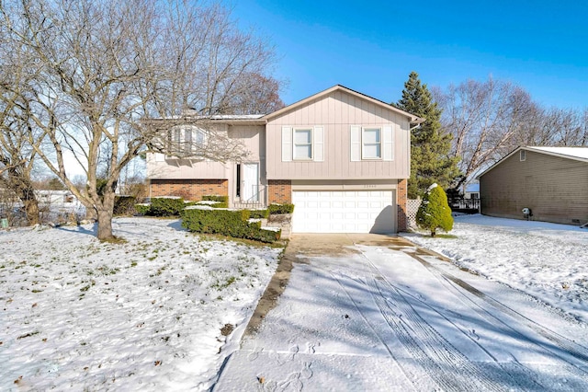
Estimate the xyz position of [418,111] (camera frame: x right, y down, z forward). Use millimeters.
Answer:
(9136, -6169, 20797)

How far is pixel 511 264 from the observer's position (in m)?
6.17

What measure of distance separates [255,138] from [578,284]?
37.0 ft

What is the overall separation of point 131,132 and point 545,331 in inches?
344

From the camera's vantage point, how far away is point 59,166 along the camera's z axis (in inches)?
278

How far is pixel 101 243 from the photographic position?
7.16m

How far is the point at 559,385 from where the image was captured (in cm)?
241

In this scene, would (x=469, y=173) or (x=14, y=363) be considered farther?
(x=469, y=173)

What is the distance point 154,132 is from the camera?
6.79 metres

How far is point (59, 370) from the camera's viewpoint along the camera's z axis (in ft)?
7.90

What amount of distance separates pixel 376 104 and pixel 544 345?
10.2 metres

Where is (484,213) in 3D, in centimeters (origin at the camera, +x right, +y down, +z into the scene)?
(1378, 123, 2048)

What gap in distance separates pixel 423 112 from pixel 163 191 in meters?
18.2

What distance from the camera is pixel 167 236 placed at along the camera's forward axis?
8.30 metres

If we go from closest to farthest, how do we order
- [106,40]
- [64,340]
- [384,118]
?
1. [64,340]
2. [106,40]
3. [384,118]

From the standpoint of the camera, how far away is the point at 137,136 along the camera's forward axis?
704 cm

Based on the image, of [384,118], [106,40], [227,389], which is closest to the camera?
[227,389]

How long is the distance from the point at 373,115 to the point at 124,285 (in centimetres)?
1050

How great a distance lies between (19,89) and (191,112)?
396 centimetres

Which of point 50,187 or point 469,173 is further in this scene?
point 469,173

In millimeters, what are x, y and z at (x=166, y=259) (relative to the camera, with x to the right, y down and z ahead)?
(-2678, 1344, 5965)

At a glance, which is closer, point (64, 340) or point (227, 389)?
point (227, 389)

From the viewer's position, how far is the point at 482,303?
4207 millimetres
